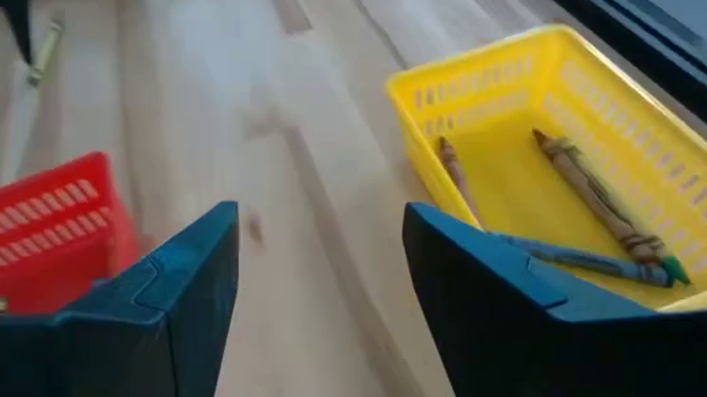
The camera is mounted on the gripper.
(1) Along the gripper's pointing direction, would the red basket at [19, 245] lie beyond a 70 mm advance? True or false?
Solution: true
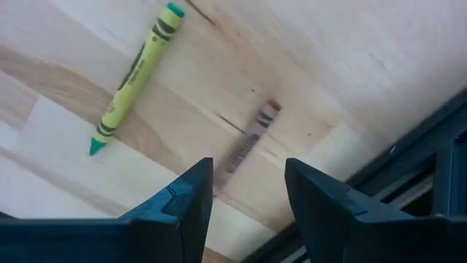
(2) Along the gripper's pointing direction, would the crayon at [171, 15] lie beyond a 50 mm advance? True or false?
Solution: false
